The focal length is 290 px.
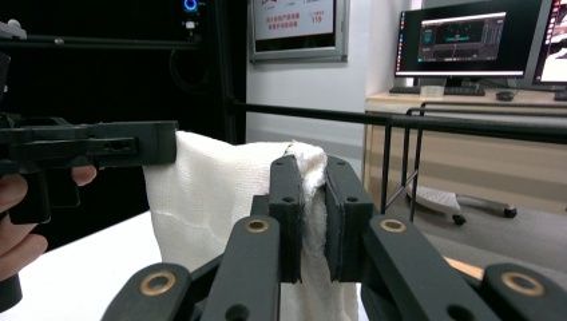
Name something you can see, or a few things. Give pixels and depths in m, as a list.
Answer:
- cloth (206,194): 0.142 m

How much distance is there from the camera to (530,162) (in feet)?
3.76

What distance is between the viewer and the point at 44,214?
0.505 feet

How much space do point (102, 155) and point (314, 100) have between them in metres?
1.52

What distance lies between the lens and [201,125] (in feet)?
5.62

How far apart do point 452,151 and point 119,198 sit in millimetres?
1652

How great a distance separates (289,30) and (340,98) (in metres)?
0.47

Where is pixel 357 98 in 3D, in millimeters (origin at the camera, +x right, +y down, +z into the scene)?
(378, -313, 1469)

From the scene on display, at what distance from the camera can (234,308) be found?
4.4cm

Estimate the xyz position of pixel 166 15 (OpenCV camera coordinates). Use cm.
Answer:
(-58.6, -73.0, 145.4)

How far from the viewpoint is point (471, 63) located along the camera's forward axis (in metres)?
1.49

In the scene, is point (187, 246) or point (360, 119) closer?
point (187, 246)

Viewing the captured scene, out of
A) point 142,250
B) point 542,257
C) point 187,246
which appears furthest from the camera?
point 542,257

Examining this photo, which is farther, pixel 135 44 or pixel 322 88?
pixel 322 88

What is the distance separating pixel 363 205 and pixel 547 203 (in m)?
1.50

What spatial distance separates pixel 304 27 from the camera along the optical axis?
152.5 cm

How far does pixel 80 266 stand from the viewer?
1.524 ft

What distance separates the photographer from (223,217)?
131mm
